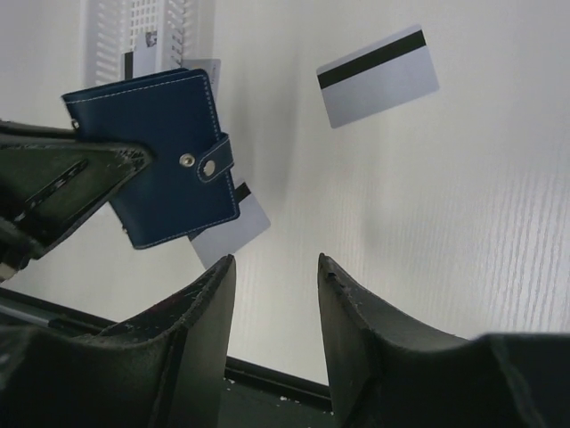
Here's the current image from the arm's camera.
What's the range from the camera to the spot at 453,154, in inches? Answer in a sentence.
From the viewpoint of this photo, the spot at 453,154 is 10 in away.
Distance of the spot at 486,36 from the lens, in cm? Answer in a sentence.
Along the camera's viewing axis, the spot at 486,36 is 24 cm out.
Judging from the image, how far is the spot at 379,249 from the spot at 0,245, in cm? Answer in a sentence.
The estimated distance from the spot at 0,245 to the spot at 379,249 is 24 cm.
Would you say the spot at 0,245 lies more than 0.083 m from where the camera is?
Yes.
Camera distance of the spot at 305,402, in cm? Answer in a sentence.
Measured from the camera, the spot at 305,402 is 31 cm away.
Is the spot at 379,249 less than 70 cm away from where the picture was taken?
Yes.
